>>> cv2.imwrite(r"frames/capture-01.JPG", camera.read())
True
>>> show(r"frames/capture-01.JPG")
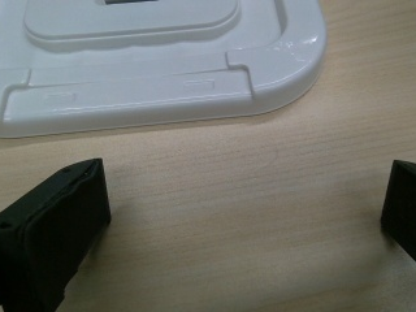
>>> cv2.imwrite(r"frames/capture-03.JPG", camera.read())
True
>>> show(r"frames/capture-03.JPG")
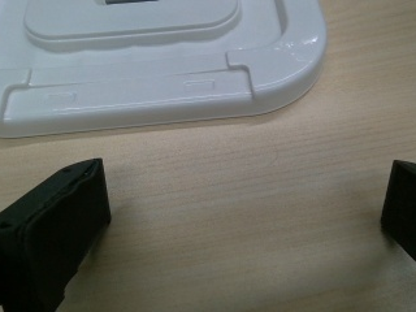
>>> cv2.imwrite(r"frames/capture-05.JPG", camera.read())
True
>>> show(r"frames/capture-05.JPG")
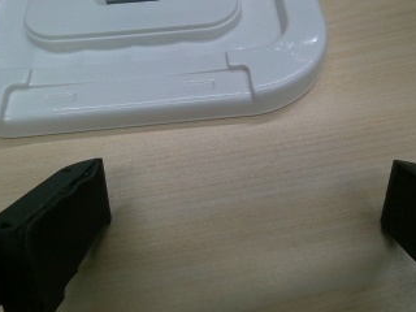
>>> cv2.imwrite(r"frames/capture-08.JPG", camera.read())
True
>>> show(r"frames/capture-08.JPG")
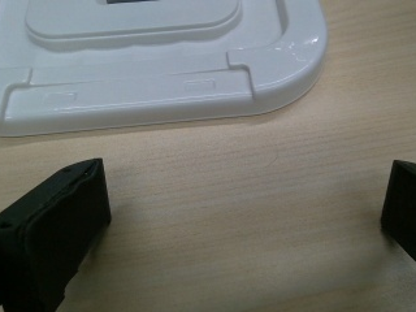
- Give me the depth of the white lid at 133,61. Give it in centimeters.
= 12.1
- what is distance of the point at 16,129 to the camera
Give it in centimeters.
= 11.4
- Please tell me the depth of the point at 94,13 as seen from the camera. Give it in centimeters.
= 13.2
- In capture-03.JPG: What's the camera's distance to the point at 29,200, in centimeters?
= 6.5
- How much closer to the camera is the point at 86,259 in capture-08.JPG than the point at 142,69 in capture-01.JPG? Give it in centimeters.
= 2.3
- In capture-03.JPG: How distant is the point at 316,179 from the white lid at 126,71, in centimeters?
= 8.8
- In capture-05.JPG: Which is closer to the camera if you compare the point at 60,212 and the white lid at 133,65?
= point at 60,212
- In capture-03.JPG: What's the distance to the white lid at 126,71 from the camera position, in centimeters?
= 11.9
